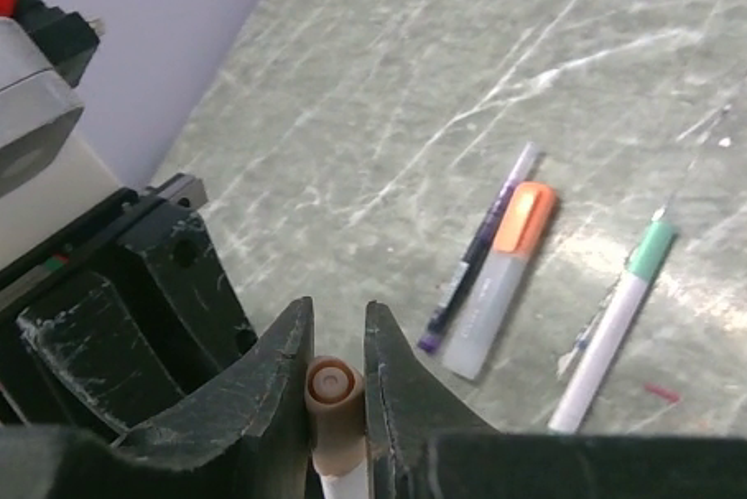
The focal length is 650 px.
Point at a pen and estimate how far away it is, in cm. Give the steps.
Pixel: (468, 269)
Opposite edges: (425, 351), (533, 144)
Size in the image = √((533 - 425)² + (351 - 144)²) = 233 px
Real size ≈ 14.0 cm
Depth = focal length · real size / size in the image = 650 · 14.0 / 233 = 39.1 cm
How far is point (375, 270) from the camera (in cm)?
44.3
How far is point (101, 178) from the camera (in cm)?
17.5
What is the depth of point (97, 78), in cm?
65.6
